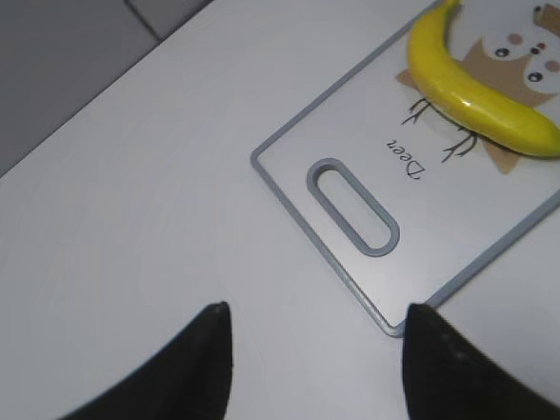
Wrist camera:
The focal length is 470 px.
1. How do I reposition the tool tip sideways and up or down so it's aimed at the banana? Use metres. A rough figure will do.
Adjust 0.13 meters to the right and 0.02 meters up.
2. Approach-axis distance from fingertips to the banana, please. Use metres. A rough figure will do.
Something like 0.29 meters.
